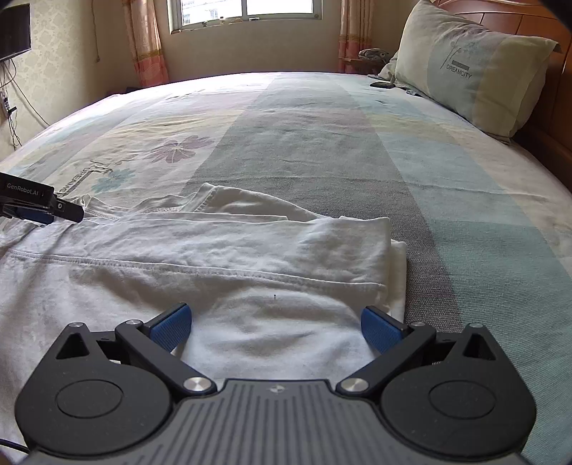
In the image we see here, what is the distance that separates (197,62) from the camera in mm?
2010

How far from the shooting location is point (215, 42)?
1.889m

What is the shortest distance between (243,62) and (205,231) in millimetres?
2470

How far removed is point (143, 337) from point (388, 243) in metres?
0.164

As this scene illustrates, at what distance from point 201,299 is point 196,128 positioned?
38.3cm

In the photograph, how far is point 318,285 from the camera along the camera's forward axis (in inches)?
6.20

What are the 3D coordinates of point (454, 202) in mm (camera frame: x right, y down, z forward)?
(188, -46, 235)

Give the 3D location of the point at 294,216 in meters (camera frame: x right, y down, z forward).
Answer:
(0.015, -0.024, 0.218)

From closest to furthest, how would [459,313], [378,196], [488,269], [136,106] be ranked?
[459,313] < [488,269] < [378,196] < [136,106]

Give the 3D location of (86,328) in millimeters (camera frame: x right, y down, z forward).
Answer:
(-67, 29, 73)

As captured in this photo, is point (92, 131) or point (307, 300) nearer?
point (307, 300)

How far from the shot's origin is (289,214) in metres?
0.221

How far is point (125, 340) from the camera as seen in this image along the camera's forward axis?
71mm

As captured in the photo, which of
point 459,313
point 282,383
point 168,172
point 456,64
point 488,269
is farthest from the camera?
point 456,64

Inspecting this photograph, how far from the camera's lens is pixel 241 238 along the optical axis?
189mm

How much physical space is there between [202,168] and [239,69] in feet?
7.671

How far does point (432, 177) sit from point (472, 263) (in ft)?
0.466

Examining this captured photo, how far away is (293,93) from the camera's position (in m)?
0.610

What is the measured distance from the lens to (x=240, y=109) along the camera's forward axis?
1.642 feet

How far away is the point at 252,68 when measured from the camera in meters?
2.041

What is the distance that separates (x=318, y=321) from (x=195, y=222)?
13.0cm

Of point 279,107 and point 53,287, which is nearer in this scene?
point 53,287

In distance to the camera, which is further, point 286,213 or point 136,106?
point 136,106
